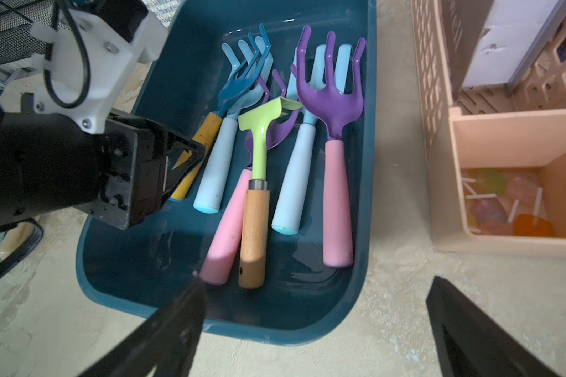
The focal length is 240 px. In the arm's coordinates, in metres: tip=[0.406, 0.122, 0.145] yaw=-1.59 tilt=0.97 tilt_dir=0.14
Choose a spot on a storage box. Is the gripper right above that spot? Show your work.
Storage box: at (276, 338)
Spot straight below the gripper: (340, 299)
Error right in the picture ≈ -0.039 m
Error up in the picture ≈ -0.019 m
Picture right, in the arm's axes = (cos(yaw), sin(yaw)) = (cos(-1.59), sin(-1.59)) = (-0.019, -1.000)
Picture up, in the arm's axes = (-sin(yaw), cos(yaw)) = (1.000, -0.019)
Move = error right × picture right + error up × picture up = -0.039 × (-0.019, -1.000) + (-0.019) × (1.000, -0.019) = (-0.018, 0.039) m
Goal = tip + move = (0.406, 0.122) + (-0.018, 0.039) = (0.388, 0.161) m
Length of the move = √((-0.018)² + 0.039²) = 0.043 m
Lined up (within 0.02 m)? 0.043 ≥ 0.02, so no
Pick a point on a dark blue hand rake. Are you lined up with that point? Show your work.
Dark blue hand rake: at (209, 127)
Spot straight below the gripper: (340, 299)
Error right in the picture ≈ -0.156 m
Error up in the picture ≈ 0.166 m
Picture right, in the arm's axes = (cos(yaw), sin(yaw)) = (cos(-1.59), sin(-1.59)) = (-0.019, -1.000)
Picture up, in the arm's axes = (-sin(yaw), cos(yaw)) = (1.000, -0.019)
Move = error right × picture right + error up × picture up = -0.156 × (-0.019, -1.000) + 0.166 × (1.000, -0.019) = (0.169, 0.153) m
Goal = tip + move = (0.406, 0.122) + (0.169, 0.153) = (0.575, 0.275) m
Length of the move = √(0.169² + 0.153²) = 0.228 m
Lined up (within 0.02 m)? 0.228 ≥ 0.02, so no
